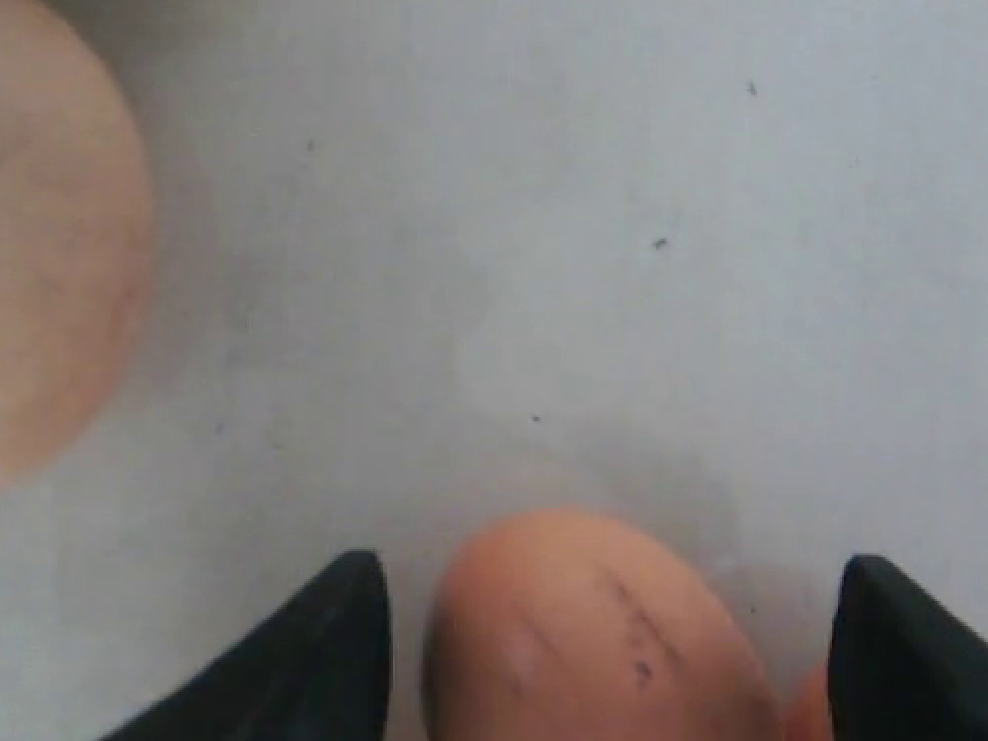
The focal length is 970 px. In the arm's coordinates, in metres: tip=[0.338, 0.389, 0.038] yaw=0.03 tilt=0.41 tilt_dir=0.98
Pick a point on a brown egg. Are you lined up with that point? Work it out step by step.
Brown egg: pixel (595, 690)
Where the gripper would land: (617, 624)
Gap right in the picture ≈ -0.005 m
Gap up in the picture ≈ -0.004 m
Picture right, in the arm's axes = (cos(yaw), sin(yaw)) = (cos(0.03), sin(0.03)) = (1.000, 0.030)
Picture up, in the arm's axes = (-sin(yaw), cos(yaw)) = (-0.030, 1.000)
Move = gap right × picture right + gap up × picture up = -0.005 × (1.000, 0.030) + (-0.004) × (-0.030, 1.000) = (-0.005, -0.004) m
New position = tip + move = (0.338, 0.389) + (-0.005, -0.004) = (0.333, 0.385) m
Length of the move = √((-0.005)² + (-0.004)²) = 0.006 m
Lined up (within 0.02 m)? 0.006 < 0.02, so yes
